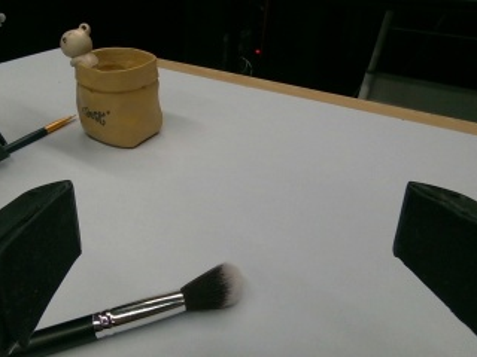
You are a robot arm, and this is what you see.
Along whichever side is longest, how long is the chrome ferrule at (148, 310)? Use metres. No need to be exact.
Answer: Around 0.05m, longest side.
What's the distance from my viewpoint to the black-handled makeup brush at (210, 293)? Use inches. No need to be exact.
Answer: Close to 7in.
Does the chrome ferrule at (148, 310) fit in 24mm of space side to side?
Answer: yep
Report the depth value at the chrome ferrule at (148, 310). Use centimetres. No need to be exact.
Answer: That's 16cm.
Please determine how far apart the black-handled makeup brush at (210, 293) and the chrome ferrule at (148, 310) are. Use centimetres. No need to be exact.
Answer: The distance is about 3cm.
